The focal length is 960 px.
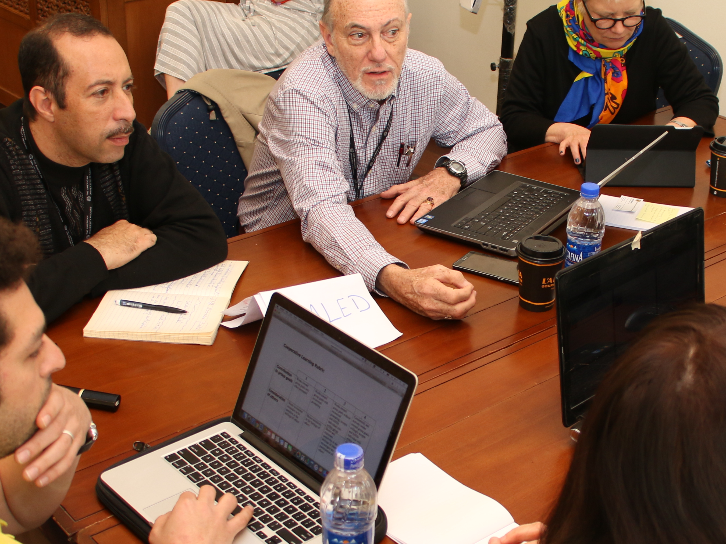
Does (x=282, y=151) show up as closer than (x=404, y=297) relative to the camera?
No

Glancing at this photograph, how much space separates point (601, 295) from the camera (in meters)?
1.55

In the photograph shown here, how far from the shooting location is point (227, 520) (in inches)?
52.1

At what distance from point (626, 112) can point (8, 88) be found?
3216 millimetres

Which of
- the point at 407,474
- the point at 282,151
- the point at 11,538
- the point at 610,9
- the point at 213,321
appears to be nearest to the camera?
the point at 11,538

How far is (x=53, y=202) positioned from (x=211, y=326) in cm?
56

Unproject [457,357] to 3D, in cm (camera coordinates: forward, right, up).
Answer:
(180, 18, -16)

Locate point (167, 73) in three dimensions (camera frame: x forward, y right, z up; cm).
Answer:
(402, -78, 80)

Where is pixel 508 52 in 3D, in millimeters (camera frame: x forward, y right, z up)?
(4083, 621, 933)

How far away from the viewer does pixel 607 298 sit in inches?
61.7

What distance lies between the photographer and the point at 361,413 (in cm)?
133

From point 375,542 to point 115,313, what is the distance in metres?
0.80

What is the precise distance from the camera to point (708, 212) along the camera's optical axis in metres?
2.41

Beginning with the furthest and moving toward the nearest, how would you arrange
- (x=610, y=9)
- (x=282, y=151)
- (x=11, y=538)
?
(x=610, y=9), (x=282, y=151), (x=11, y=538)

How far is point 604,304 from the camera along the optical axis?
1563mm

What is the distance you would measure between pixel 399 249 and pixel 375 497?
0.99 meters

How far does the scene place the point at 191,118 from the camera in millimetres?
2531

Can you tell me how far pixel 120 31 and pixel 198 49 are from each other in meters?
0.47

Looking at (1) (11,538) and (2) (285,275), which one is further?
(2) (285,275)

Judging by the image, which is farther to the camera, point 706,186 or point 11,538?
point 706,186

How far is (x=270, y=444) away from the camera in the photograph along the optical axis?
1.48 m

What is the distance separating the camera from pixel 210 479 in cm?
144

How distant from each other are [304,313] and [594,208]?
2.95 ft
